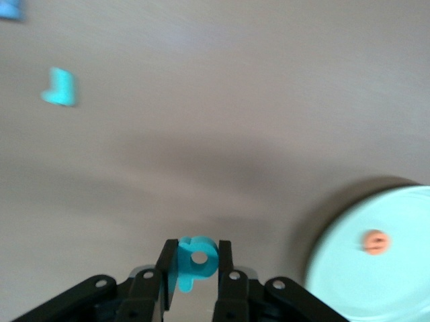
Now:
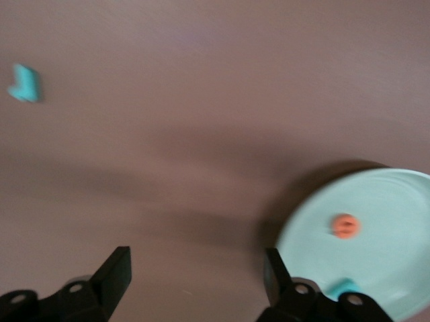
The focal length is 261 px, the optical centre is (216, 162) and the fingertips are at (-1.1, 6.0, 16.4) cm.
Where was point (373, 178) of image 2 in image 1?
[407, 194]
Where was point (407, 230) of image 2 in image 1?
out of view
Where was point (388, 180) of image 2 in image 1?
[420, 196]
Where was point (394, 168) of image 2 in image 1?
[427, 186]
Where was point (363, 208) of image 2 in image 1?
[394, 224]
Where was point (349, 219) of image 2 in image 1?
[380, 235]
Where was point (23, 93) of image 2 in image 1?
[57, 97]
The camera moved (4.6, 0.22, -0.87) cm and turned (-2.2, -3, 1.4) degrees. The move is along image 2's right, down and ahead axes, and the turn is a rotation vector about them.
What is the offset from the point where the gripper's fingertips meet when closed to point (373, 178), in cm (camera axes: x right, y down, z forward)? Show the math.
In image 1: (407, 194)
Lens distortion: small
Corrected for the turn = (407, 194) rotated by (2.2, 3, -1.4) degrees = (429, 180)
Parallax in x = 429 - 373 = 56 px
Pixels from centre = 429 - 216 = 213 px
Depth = (focal length · move right - pixels from centre · move ahead) / parallax = (261 · 4.6 - 213 · (-0.87)) / 56 = (1200.6 - (-185.31)) / 56 = 1385.91 / 56 = 24.7 cm
Right of the camera = (x - centre x) · depth / focal length = (373 - 216) · 24.7 / 261 = 14.9 cm
Down from the camera = (y - centre y) · depth / focal length = (178 - 162) · 24.7 / 261 = 1.5 cm
From the fingertips = (right, down, depth) - fingertips = (14.9, 1.5, 24.7) - (-1.1, 6.0, 16.4) = (16.0, -4.5, 8.3) cm
If I closed now, would that point be between the fingertips? no
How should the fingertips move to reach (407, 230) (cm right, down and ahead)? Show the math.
In image 1: out of view, so can't triangulate
Depth ≈ 27.6 cm
Right of the camera ≈ 20.5 cm
Down from the camera ≈ 7.3 cm
From the fingertips = (right, down, depth) - fingertips = (20.5, 7.3, 27.6) - (-1.1, 6.0, 16.4) = (21.6, 1.3, 11.2) cm
If I closed now, would that point be between the fingertips? no
